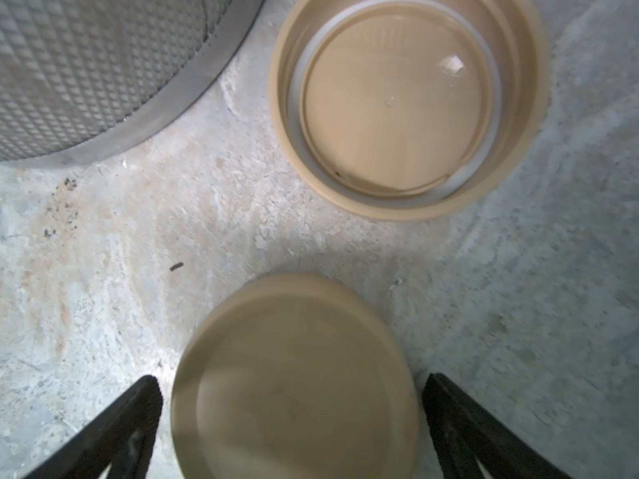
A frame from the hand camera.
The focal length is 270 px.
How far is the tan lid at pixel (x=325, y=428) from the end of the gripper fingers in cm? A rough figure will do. 2 cm
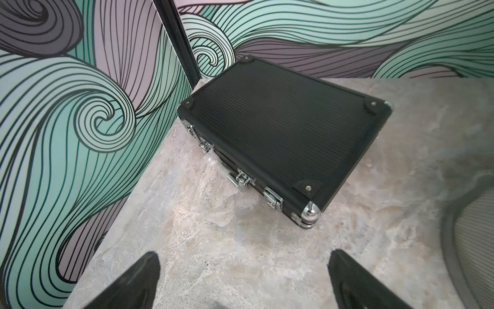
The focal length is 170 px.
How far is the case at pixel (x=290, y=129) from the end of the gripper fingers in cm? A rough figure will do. 19 cm
